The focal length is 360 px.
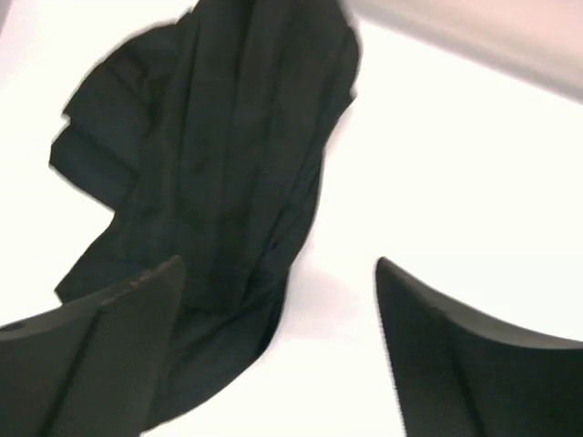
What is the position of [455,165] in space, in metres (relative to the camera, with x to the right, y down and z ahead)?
(0.203, -0.070, 0.440)

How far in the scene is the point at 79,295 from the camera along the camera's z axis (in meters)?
0.349

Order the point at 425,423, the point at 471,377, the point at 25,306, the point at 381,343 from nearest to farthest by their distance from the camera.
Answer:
1. the point at 471,377
2. the point at 425,423
3. the point at 25,306
4. the point at 381,343

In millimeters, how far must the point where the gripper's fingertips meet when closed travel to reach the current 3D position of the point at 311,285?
257

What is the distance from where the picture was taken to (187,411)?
0.355 meters

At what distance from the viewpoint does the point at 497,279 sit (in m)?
0.443

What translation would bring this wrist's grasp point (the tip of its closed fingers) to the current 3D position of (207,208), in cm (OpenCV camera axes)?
(-7.8, -3.1, 21.0)

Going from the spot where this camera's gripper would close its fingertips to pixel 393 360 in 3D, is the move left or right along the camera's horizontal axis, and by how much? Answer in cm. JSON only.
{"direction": "right", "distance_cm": 4.1}

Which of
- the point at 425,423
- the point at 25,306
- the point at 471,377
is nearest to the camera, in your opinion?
the point at 471,377

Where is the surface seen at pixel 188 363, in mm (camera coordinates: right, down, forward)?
(-100, 137, 344)

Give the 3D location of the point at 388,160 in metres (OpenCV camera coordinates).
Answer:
(0.115, -0.073, 0.424)

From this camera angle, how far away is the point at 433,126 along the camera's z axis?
0.437 meters

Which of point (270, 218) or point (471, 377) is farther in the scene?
point (270, 218)

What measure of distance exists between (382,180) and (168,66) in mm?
266

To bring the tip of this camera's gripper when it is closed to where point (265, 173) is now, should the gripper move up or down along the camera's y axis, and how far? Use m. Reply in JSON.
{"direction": "up", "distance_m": 0.066}

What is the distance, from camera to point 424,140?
43.4 centimetres

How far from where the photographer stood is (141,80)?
0.366 meters

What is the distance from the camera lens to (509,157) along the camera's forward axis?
455mm

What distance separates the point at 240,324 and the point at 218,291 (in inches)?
1.57

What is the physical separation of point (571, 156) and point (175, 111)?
19.88 inches

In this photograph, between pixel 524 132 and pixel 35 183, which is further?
pixel 524 132

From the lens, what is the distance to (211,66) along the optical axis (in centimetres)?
36.7

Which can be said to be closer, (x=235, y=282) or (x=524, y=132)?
(x=235, y=282)

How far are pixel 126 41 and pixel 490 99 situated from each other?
436mm

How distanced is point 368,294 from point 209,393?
0.656 feet

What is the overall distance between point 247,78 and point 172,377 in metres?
0.307

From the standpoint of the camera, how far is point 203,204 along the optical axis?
35.9 cm
